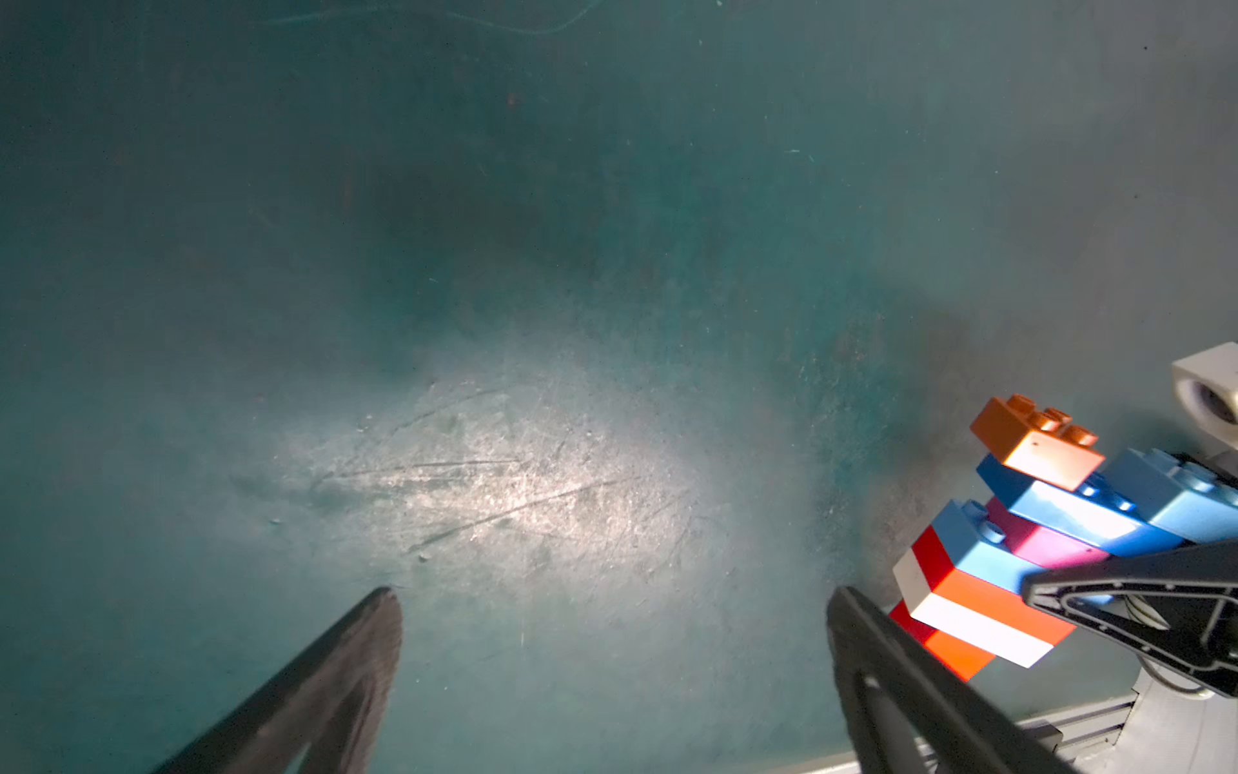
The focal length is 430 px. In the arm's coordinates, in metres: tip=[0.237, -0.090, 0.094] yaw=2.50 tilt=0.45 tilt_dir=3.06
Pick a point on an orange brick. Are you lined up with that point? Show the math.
Orange brick: at (1038, 444)
Going straight down, the gripper lands at: (533, 468)
Gap right in the image ~ 0.188 m
Gap up in the image ~ 0.006 m
Image right, in the arm's axes = (cos(yaw), sin(yaw)) = (cos(2.50), sin(2.50)) = (-0.801, 0.598)
Image up, in the arm's axes = (-sin(yaw), cos(yaw)) = (-0.598, -0.801)
Move = gap right * image right + gap up * image up = 0.188 * (-0.801, 0.598) + 0.006 * (-0.598, -0.801) = (-0.154, 0.108) m
Target = tip + move = (0.237, -0.090) + (-0.154, 0.108) = (0.083, 0.018) m
Distance to move = sqrt((-0.154)**2 + 0.108**2) = 0.188 m
Lined up (within 0.02 m)? 0.188 >= 0.02, so no
